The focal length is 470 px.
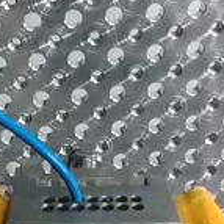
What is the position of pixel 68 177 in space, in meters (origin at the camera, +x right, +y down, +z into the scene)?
(-0.011, 0.017, 0.118)

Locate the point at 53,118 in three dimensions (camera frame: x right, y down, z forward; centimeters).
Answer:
(-3.1, 0.3, 25.0)

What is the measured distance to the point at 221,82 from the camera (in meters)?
0.250

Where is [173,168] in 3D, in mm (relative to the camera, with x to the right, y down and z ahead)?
(34, 32, 267)

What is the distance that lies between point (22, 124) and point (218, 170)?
0.369ft

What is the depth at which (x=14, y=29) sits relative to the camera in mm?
232

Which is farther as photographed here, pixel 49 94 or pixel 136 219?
pixel 49 94

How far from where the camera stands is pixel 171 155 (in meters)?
0.264

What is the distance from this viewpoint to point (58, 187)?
0.403 feet

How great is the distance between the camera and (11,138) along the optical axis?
0.832 feet

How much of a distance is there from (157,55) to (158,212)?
5.49 inches

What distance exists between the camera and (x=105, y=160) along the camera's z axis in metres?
0.261

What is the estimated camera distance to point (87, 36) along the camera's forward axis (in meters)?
0.236

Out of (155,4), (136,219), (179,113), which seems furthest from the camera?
(179,113)

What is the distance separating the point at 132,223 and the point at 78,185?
0.062 feet

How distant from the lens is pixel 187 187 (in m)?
0.273

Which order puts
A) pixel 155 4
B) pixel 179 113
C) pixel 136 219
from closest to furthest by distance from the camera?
pixel 136 219 < pixel 155 4 < pixel 179 113

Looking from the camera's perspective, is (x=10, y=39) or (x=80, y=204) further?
(x=10, y=39)

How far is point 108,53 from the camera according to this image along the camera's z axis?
0.240 m

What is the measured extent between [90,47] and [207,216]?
0.139 meters

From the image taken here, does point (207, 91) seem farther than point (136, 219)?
Yes

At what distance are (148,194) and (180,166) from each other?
5.90 inches

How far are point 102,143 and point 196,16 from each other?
8.2cm
